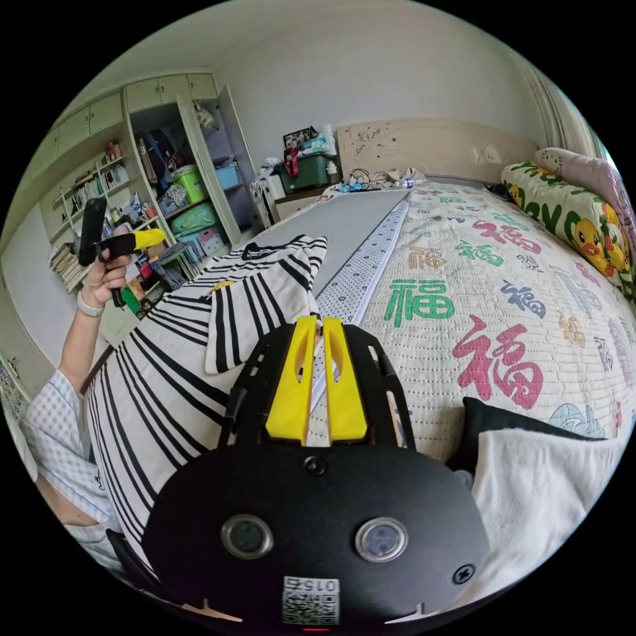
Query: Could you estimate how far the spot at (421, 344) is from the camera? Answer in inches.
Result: 8.8
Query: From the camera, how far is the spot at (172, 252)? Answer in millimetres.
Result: 1491
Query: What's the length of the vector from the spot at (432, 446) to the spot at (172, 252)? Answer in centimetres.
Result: 222.7
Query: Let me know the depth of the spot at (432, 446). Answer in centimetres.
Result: 13.7
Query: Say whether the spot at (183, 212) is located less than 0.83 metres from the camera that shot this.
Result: no
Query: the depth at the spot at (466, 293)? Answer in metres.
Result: 0.259
